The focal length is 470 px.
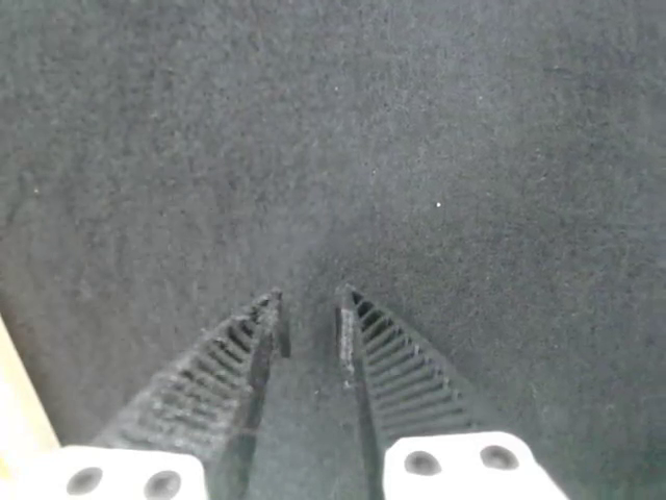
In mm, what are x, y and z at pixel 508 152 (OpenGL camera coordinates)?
(49, 29, -141)

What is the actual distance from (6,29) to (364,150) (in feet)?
0.368

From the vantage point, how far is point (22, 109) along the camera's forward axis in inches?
5.44

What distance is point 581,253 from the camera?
14.2cm

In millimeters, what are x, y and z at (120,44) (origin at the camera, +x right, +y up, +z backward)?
(-66, 61, -139)

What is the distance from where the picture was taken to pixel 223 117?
13.9 centimetres

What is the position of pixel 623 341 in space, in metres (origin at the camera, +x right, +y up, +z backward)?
(0.084, -0.028, -0.143)

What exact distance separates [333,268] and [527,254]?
0.059 metres

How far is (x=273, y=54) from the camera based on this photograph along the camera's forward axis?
0.457 feet

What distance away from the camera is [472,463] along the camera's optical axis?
7.6 centimetres

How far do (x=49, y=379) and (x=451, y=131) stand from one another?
140 millimetres

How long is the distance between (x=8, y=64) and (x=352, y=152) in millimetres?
105

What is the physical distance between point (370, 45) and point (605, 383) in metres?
0.124

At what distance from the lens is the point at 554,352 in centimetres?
14.3

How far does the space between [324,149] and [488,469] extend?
3.79 inches

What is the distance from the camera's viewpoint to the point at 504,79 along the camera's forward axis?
0.141 m

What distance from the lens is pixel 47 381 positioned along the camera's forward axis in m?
0.139

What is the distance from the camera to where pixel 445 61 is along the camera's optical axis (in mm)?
140
